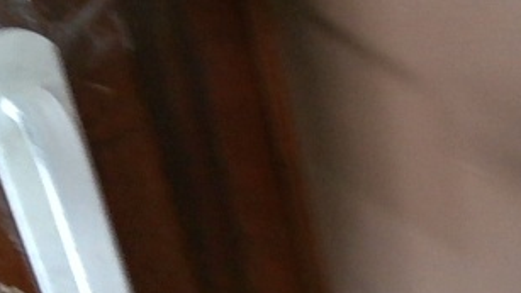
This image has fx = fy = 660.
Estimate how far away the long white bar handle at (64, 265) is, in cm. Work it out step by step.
Real span ≈ 3.4 cm
Endpoints: (35, 275), (117, 248)
Span in the image = √((117 − 35)² + (275 − 248)²) = 86 px
Depth = focal length × real span ÷ span in the image = 660 × 3.4 ÷ 86 = 26.1 cm
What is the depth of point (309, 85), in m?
0.371
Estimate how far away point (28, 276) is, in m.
0.343
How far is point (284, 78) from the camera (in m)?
0.391
